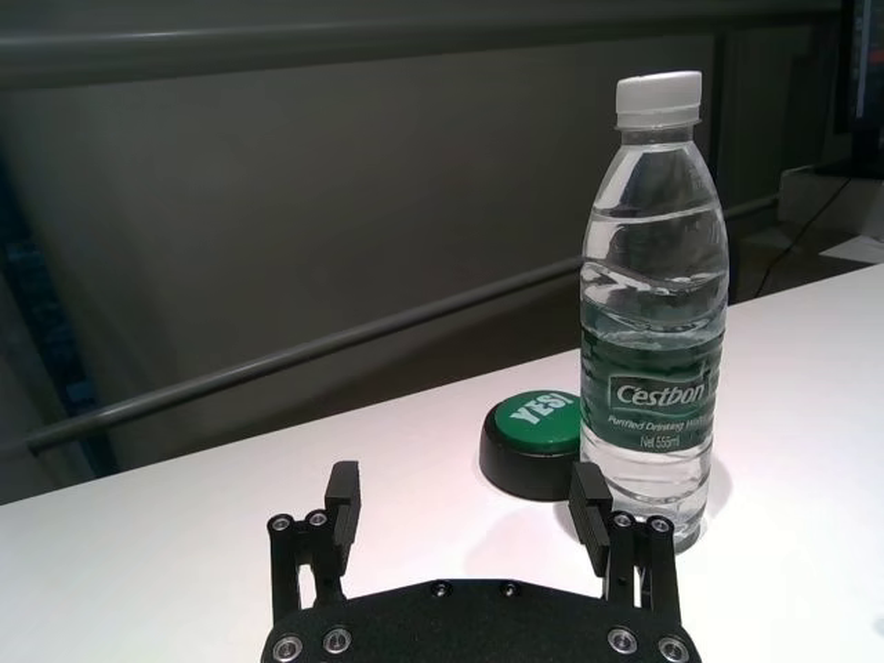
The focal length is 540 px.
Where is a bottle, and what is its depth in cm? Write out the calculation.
Pixel: (652, 318)
Edge pixels: (581, 309), (726, 313)
Size in the image = √((726 − 581)² + (313 − 309)²) = 145 px
True size ≈ 6.0 cm
Depth = focal length × true size ÷ size in the image = 540 × 6.0 ÷ 145 = 22.3 cm
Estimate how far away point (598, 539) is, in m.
0.140
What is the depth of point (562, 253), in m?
1.059
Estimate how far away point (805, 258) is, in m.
0.974
